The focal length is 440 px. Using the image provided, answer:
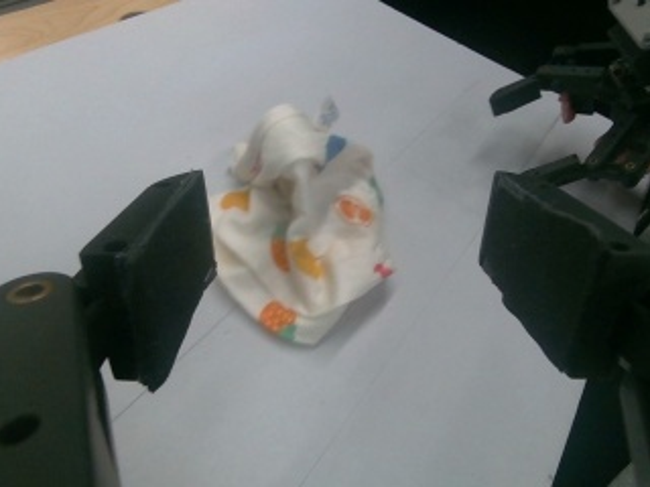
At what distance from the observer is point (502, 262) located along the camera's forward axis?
0.342ft

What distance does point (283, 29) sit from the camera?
18.54 inches

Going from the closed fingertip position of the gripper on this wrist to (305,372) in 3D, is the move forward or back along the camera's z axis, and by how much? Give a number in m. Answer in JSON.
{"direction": "forward", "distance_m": 0.143}

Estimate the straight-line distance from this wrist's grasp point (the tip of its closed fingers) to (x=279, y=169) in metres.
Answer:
0.151

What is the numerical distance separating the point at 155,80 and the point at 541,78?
0.325 m

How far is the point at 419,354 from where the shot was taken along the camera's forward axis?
273 millimetres

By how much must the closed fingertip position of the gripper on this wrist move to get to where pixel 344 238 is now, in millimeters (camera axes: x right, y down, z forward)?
(9, 1, 174)

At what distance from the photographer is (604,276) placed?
7.7cm

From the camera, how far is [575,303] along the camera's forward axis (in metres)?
0.082

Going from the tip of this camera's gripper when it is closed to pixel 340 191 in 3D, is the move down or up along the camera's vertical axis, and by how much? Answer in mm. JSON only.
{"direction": "up", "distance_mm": 29}

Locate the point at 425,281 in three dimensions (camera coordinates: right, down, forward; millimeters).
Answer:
(70, 26, 307)

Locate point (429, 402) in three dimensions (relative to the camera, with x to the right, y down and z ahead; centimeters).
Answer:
(6.0, 9.2, 25.5)

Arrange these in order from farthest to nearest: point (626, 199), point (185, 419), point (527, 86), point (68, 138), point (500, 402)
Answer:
point (626, 199) > point (527, 86) > point (68, 138) > point (500, 402) > point (185, 419)

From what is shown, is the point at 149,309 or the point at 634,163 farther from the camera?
the point at 634,163

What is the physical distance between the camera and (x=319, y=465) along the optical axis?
0.223 m

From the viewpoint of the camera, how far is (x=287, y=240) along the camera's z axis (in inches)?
10.23

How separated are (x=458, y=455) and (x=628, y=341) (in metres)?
0.192

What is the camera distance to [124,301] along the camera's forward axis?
0.077 m

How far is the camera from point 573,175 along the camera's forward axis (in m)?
0.316

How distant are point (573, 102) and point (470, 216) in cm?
13.4

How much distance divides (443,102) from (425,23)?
214mm

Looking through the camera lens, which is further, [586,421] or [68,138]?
[68,138]

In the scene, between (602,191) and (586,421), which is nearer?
(586,421)

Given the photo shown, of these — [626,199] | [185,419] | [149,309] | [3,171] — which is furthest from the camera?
[626,199]

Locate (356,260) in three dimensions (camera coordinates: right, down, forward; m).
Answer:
(0.019, 0.010, 0.268)

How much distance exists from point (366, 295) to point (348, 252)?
0.117ft

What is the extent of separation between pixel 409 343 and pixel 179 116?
0.251m
